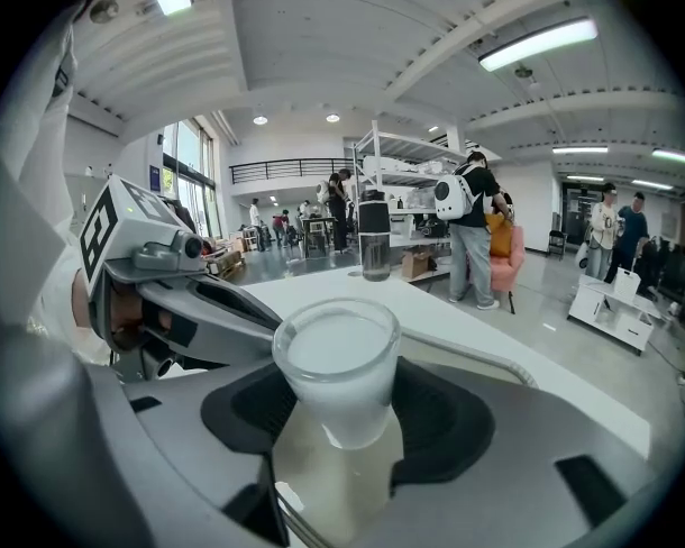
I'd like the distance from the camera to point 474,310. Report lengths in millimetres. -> Point 474,310 sits about 1544 mm away.
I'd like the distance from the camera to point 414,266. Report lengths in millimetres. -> Point 414,266 sits about 2124 mm away.
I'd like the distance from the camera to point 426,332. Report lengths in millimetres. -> Point 426,332 sits about 254 mm away.
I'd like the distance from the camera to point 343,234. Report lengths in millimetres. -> Point 343,234 sits about 3571 mm away.
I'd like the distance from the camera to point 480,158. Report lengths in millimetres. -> Point 480,158 sits about 1206 mm away.
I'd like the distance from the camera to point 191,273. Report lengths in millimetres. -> Point 191,273 sits about 122 mm away.
